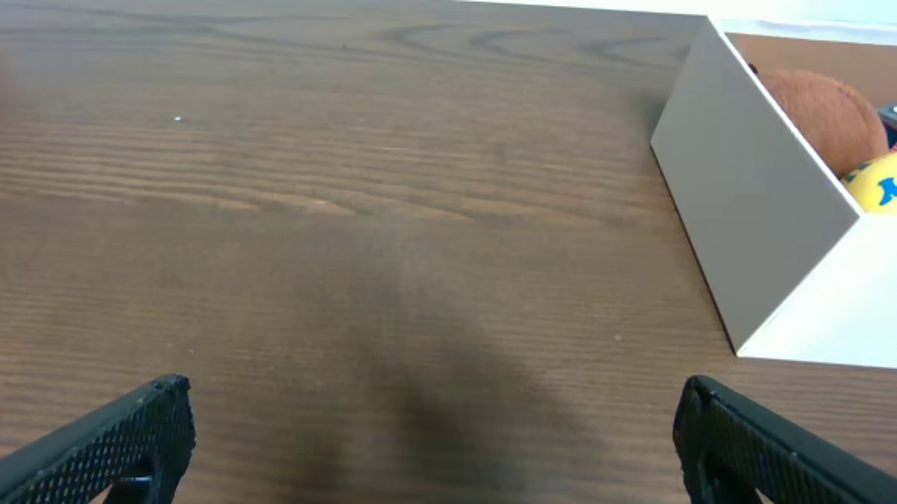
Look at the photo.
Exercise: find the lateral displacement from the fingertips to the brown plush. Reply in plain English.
Roughly 0.214 m to the right for the brown plush.
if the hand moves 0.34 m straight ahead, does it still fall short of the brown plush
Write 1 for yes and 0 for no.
0
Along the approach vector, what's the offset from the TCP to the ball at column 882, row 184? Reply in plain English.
Estimated 0.135 m.
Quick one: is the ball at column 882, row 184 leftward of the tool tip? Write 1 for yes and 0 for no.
0
